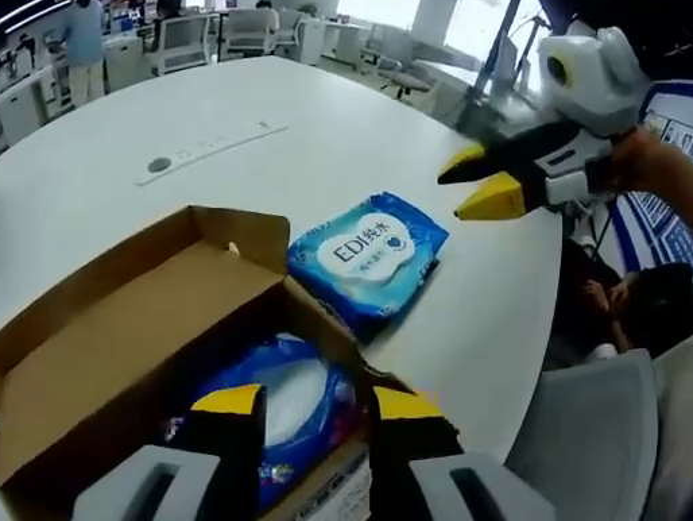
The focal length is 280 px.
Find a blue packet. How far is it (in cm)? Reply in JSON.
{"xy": [366, 262], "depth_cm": 26.5}
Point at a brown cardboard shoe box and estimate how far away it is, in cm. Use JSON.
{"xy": [162, 307], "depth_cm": 18.7}
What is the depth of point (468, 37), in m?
2.642
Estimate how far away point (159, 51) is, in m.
1.581
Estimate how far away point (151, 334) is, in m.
0.159
